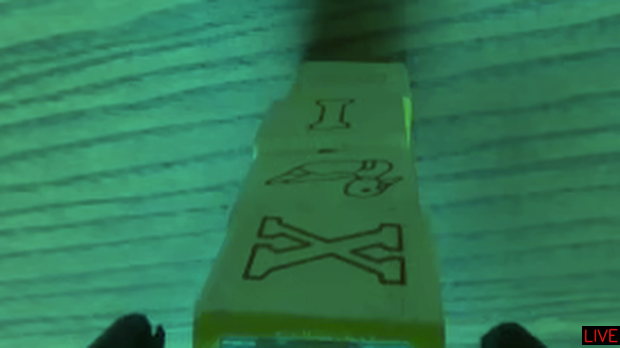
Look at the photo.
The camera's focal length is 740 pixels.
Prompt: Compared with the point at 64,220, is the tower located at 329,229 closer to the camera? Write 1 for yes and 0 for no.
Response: 1

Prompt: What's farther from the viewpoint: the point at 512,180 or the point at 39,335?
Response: the point at 39,335

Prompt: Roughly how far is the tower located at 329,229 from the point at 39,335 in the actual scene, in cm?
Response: 16.7cm

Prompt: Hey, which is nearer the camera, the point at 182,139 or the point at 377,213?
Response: the point at 377,213

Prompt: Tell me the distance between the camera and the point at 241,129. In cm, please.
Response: 20.9cm

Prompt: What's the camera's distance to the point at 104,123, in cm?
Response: 21.2cm

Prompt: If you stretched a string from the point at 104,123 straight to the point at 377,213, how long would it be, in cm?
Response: 12.3cm

